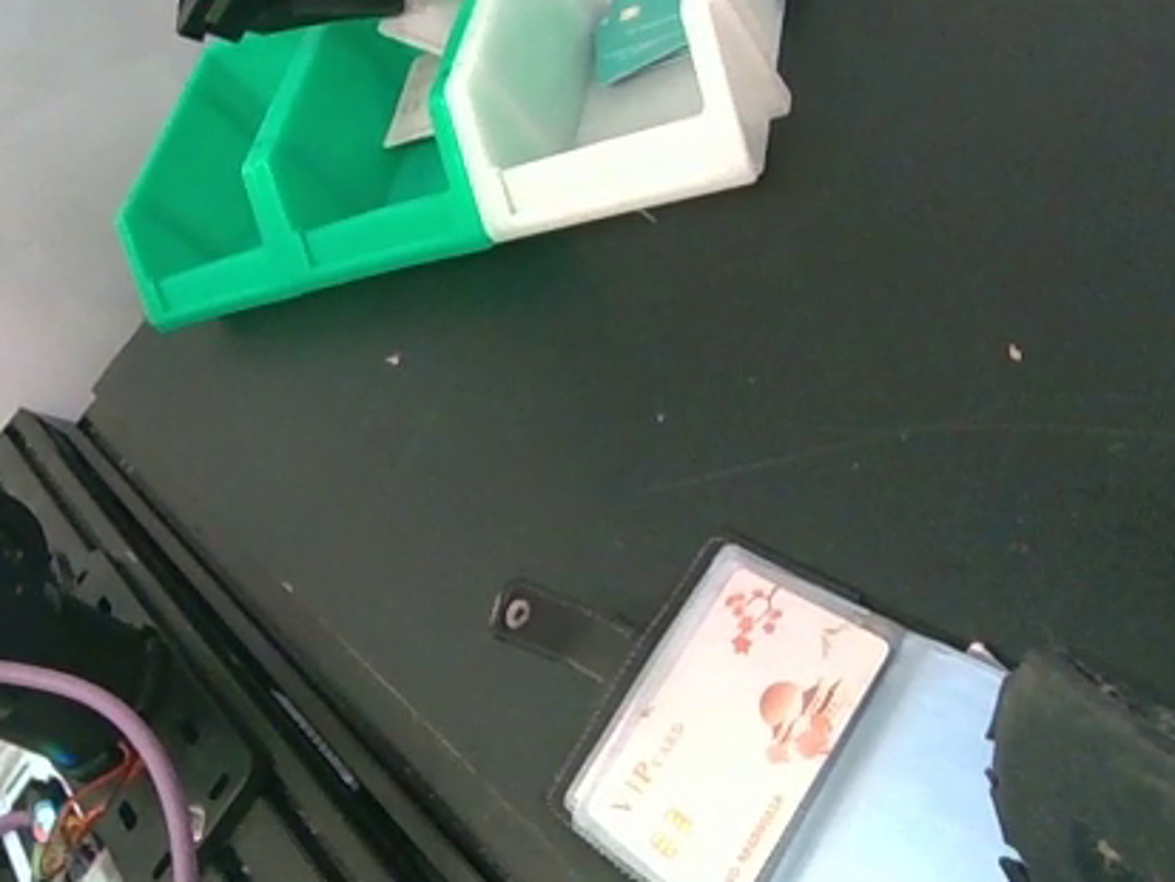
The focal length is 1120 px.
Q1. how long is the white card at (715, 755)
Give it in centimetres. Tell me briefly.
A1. 8.9 centimetres or so.

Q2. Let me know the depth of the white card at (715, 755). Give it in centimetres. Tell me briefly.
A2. The white card at (715, 755) sits about 31.0 centimetres away.

